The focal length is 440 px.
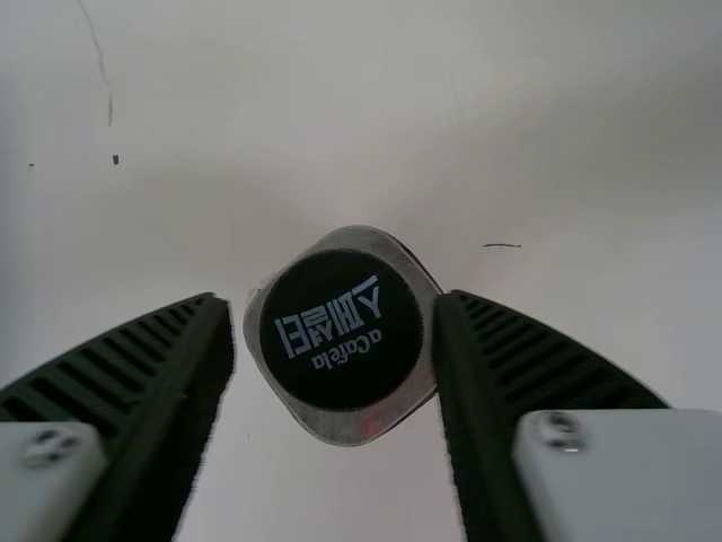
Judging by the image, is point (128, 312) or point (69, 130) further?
point (69, 130)

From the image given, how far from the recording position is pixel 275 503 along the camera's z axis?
0.835ft

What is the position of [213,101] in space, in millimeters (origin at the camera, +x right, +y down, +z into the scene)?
(-100, -111, 297)

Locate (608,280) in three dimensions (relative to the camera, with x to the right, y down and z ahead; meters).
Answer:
(0.151, 0.010, 0.267)

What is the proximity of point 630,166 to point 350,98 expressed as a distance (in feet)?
0.61

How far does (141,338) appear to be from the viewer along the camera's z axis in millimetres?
99

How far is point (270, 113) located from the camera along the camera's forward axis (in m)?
0.29

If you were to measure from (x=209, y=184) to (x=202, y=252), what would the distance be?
45mm

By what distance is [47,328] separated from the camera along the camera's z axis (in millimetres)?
277

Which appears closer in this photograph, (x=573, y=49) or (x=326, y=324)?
(x=326, y=324)

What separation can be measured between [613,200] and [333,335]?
24.5cm

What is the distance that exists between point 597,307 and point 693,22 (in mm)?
205

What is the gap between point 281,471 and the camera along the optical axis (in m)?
0.26

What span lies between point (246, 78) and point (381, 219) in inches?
5.34

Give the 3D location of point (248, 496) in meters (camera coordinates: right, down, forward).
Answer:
(-0.066, 0.136, 0.256)

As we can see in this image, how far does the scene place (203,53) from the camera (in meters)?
0.30

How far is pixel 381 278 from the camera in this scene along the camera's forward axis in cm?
10.3

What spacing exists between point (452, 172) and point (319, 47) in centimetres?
12.6

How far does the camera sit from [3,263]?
285mm

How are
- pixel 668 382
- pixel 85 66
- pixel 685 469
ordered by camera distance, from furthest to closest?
pixel 85 66 > pixel 668 382 > pixel 685 469

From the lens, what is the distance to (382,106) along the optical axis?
0.955ft

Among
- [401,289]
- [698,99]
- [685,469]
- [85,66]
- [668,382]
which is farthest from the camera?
[85,66]
